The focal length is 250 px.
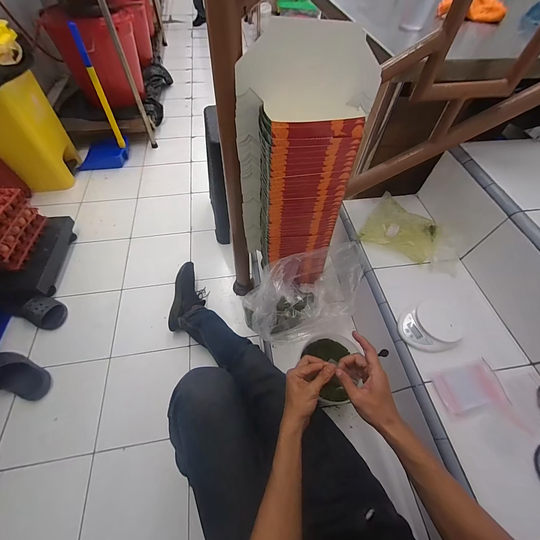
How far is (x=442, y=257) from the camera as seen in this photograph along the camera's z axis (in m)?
0.718

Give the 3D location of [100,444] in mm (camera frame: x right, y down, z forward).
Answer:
(-557, 573, 833)

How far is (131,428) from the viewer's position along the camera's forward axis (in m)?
0.873

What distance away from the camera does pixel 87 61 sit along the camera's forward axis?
123.5cm

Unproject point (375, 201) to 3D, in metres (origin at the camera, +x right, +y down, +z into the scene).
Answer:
(0.333, -0.215, 0.798)

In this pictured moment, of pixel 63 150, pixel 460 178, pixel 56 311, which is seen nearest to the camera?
pixel 460 178

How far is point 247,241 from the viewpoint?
0.807m

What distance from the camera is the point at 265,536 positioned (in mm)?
376

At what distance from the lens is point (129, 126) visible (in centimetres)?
166.2

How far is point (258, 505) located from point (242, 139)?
679 millimetres

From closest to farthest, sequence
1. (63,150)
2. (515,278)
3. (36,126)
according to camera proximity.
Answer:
(515,278) < (36,126) < (63,150)

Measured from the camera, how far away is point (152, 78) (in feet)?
6.887

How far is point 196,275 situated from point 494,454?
1085 millimetres

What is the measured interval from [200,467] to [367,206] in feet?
2.568

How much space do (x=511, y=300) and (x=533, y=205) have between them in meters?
0.505

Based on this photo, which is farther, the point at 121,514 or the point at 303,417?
the point at 121,514

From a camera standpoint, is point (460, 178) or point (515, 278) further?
point (460, 178)

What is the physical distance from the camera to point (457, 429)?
19.36 inches

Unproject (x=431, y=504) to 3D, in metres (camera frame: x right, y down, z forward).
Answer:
(0.238, 0.345, 0.373)

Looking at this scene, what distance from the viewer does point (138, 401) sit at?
921 mm

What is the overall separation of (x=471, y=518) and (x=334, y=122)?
0.623 meters

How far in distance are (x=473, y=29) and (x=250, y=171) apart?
200.3cm

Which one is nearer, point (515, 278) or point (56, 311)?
point (515, 278)
